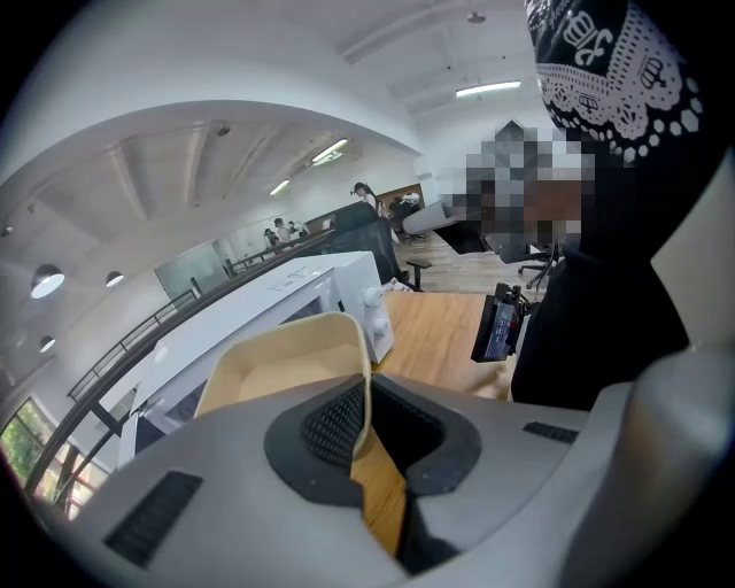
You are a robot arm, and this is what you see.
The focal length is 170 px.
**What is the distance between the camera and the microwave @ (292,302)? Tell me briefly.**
Depth: 235 mm.

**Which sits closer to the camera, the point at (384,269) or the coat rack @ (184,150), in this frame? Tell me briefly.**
This image doesn't seem to have a coat rack in it.

